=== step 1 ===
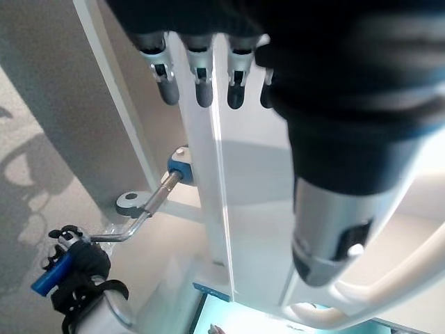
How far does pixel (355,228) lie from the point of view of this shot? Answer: 0.078 meters
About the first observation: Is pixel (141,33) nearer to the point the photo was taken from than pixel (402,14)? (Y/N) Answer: N
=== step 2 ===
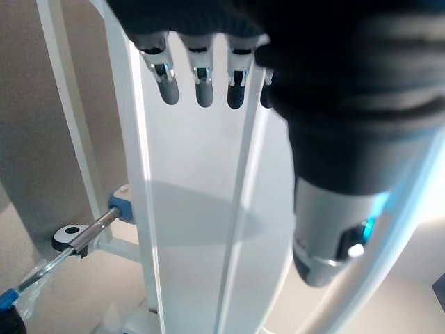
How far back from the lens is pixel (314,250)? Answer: 0.084 meters
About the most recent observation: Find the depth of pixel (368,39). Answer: 0.043 meters
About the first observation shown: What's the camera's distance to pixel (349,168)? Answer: 0.063 meters
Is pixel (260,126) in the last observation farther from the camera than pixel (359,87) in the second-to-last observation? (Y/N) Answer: Y
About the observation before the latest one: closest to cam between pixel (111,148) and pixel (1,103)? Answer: Pixel (1,103)
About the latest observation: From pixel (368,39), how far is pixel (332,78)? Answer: 0.009 meters
